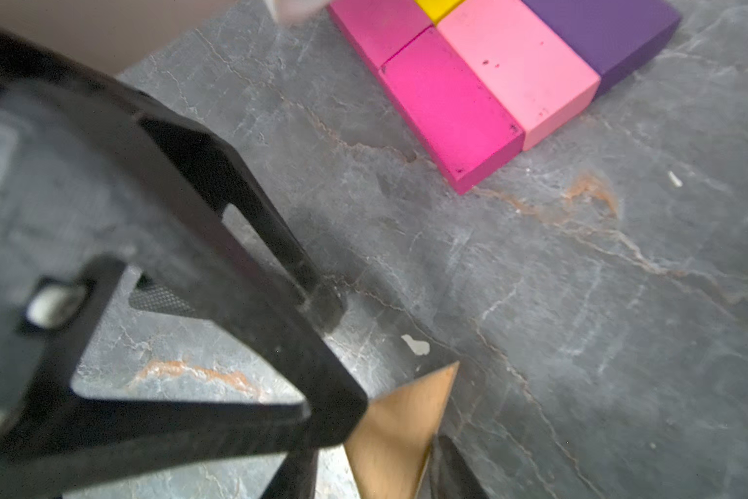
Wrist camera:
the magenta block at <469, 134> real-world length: 2.5 in
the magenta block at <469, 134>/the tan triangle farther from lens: the magenta block
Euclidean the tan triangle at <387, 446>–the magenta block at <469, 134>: 4.1 in
